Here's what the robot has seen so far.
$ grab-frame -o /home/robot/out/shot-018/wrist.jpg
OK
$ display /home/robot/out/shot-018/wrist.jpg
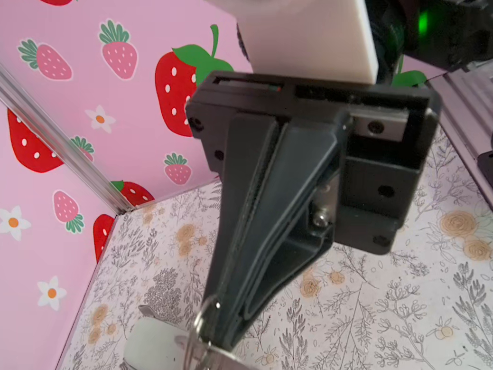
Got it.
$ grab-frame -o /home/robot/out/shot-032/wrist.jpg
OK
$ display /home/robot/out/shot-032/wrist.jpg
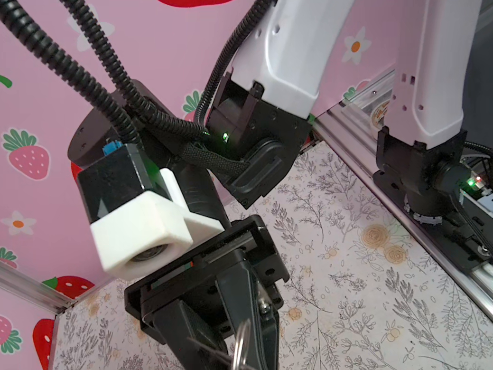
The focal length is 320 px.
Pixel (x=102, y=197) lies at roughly 12.6 cm from the camera.
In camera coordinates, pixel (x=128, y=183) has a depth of 12.7 cm.
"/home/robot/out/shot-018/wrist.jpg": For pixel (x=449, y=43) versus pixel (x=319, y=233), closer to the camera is pixel (x=319, y=233).
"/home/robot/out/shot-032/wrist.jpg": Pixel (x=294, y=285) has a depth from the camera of 49.6 cm.
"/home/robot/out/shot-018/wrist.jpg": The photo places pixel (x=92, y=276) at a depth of 69.7 cm.
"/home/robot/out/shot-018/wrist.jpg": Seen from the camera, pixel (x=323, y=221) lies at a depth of 13.9 cm.
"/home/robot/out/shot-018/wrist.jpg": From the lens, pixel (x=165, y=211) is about 71.9 cm away.
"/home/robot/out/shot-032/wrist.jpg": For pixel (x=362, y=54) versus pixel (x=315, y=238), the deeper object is pixel (x=362, y=54).
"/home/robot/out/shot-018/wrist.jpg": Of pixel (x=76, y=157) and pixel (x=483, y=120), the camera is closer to pixel (x=483, y=120).
